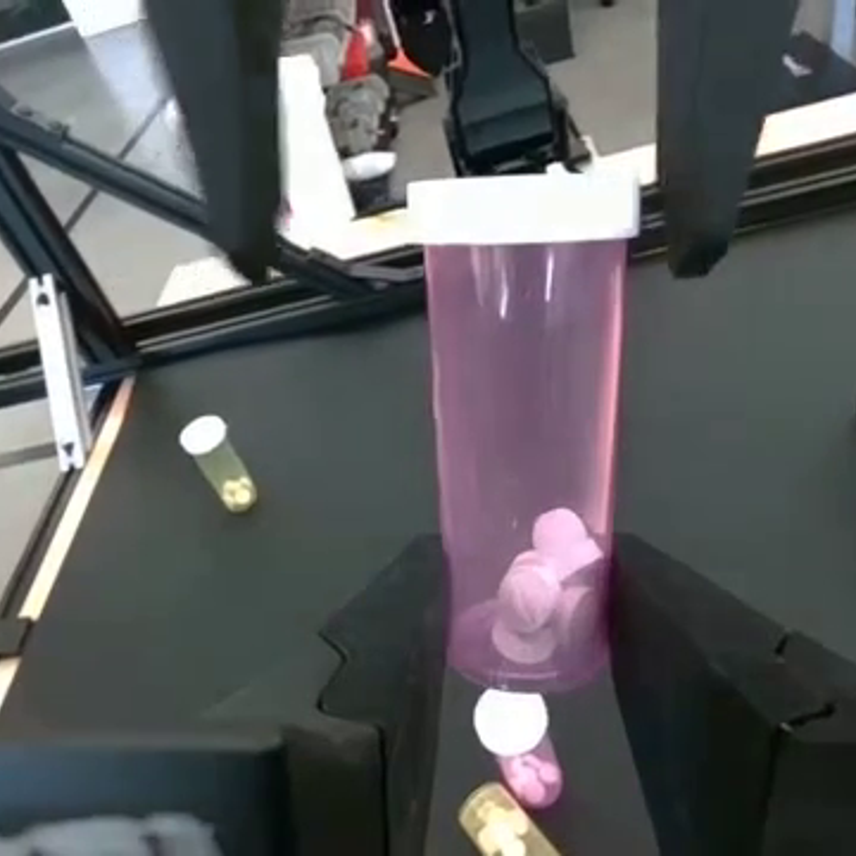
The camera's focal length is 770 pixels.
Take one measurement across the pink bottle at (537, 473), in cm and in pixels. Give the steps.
Real size ≈ 6.5 cm
Edge pixels: (522, 175), (549, 691)
Apparent size = √((549 − 522)² + (691 − 175)²) = 517 px
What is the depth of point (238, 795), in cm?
3.5
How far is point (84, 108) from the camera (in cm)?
391.7
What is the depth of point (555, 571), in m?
0.097
